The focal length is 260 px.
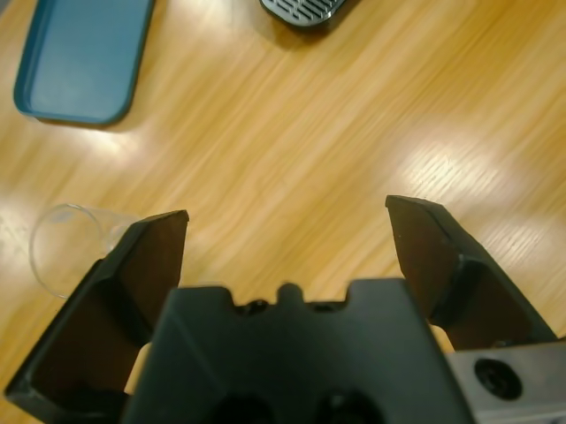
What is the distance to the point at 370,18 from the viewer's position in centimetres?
24.5

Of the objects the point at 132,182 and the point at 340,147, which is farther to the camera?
the point at 132,182

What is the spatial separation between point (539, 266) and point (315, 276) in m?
0.189

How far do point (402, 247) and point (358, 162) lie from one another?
152mm

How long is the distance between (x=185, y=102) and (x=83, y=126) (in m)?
0.129

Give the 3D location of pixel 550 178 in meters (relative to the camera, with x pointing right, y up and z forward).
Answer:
(0.221, 0.042, 0.216)

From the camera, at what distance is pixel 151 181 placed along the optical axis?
0.280m

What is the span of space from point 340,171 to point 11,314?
0.422 metres

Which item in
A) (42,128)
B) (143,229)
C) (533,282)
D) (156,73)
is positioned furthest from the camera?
(42,128)

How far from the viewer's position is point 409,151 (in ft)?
0.775

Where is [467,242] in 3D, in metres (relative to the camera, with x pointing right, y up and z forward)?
(0.053, -0.004, 0.077)

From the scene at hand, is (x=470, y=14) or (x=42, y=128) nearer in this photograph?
(x=470, y=14)

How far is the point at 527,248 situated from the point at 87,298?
0.966 feet

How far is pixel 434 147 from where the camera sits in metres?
0.233

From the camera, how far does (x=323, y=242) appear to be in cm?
24.7

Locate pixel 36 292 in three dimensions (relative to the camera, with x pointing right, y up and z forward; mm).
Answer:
(-297, -75, 302)

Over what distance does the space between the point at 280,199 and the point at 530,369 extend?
0.223 m

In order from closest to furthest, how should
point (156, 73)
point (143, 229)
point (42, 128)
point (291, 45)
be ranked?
point (143, 229) → point (291, 45) → point (156, 73) → point (42, 128)

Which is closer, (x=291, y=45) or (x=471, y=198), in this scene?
(x=471, y=198)

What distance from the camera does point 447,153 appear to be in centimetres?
23.1

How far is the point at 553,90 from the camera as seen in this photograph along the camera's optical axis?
0.217m

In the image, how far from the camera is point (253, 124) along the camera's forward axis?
262 mm

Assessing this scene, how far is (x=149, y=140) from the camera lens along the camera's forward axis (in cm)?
28.2
